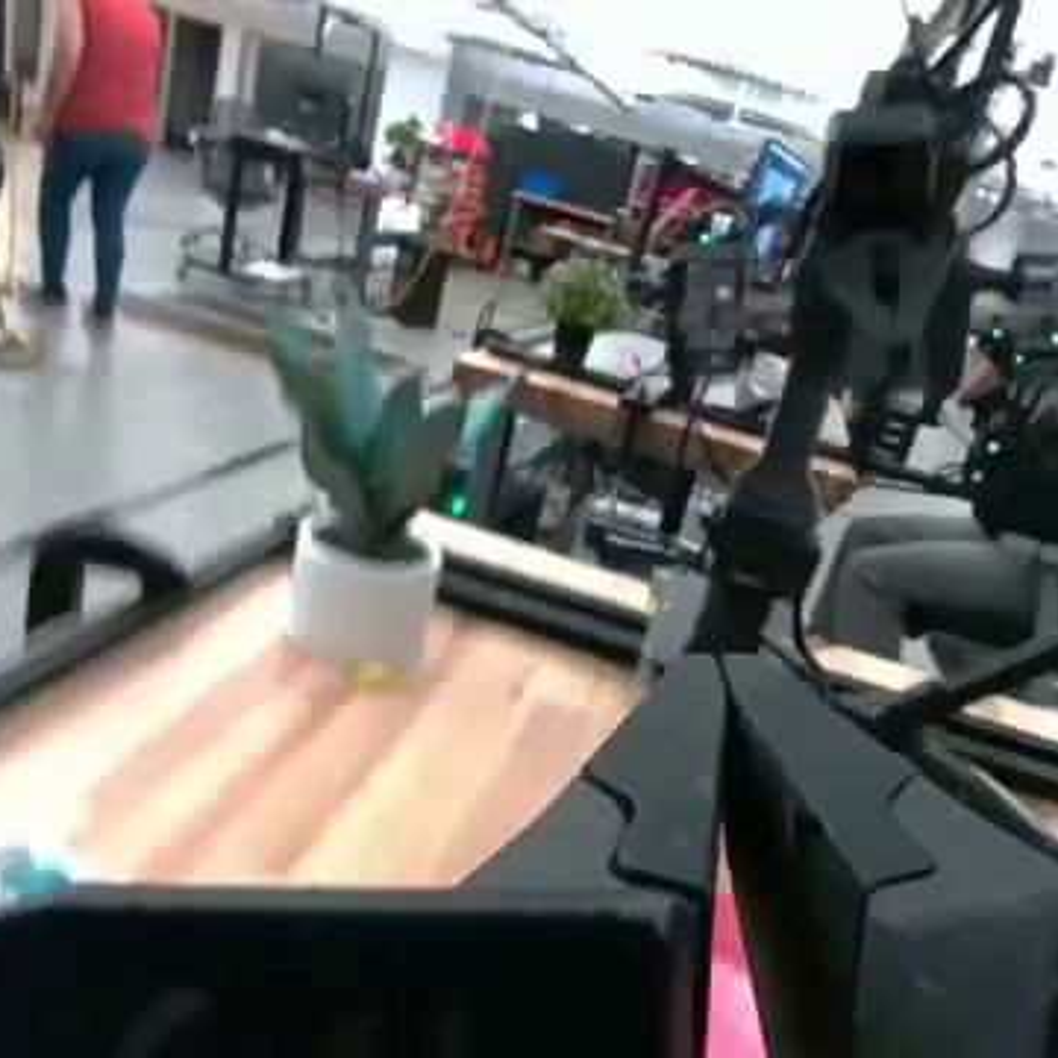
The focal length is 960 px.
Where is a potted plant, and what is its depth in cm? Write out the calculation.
Location: (586, 292)
Edge pixels: (552, 318), (627, 304)
Span in the image = √((627 − 552)² + (318 − 304)²) = 76 px
Physical span ≈ 16.8 cm
Depth = focal length × physical span / span in the image = 960 × 16.8 / 76 = 212.2 cm
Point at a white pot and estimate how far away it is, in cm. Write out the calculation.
Location: (362, 601)
Edge pixels: (292, 584), (434, 608)
Span in the image = √((434 − 292)² + (608 − 584)²) = 144 px
Physical span ≈ 9.8 cm
Depth = focal length × physical span / span in the image = 960 × 9.8 / 144 = 65.3 cm
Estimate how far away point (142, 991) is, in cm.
3.5
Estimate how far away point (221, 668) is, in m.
0.62
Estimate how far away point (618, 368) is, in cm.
204.3
